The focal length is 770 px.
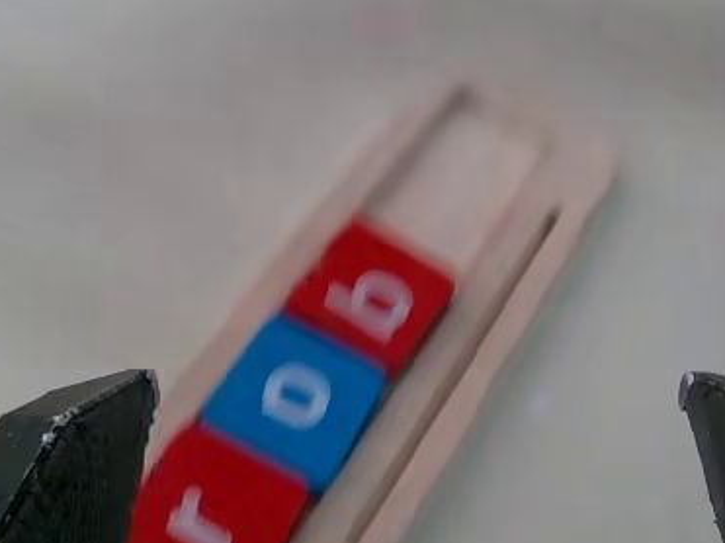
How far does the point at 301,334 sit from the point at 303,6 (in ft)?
0.398

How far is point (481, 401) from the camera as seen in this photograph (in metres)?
0.175

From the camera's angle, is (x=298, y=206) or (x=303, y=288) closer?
(x=303, y=288)

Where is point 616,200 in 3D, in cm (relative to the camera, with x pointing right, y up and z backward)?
(7.0, 1.9, -21.5)

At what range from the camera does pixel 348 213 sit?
0.201 meters

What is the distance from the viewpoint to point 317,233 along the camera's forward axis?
0.197m

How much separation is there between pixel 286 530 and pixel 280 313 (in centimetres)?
4.9

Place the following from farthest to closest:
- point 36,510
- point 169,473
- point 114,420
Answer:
1. point 169,473
2. point 114,420
3. point 36,510

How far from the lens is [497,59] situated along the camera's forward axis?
24.1cm

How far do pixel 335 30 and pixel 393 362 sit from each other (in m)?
0.118

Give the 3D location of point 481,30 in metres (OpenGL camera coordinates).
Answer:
(0.037, 0.075, -0.248)

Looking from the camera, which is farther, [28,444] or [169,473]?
[169,473]

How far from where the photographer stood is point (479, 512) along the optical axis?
0.529 feet

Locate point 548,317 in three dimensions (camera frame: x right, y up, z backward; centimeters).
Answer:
(4.6, -1.2, -19.1)

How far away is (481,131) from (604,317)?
6.5 cm

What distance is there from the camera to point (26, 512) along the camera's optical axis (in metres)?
0.063

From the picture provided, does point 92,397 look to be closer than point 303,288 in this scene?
Yes

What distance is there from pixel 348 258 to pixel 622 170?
89 mm

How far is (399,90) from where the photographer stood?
0.754 feet

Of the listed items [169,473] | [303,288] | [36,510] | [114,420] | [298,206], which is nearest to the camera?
[36,510]

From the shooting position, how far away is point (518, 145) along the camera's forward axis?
0.221 meters

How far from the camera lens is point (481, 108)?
0.748 feet

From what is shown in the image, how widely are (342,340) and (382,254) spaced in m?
0.025
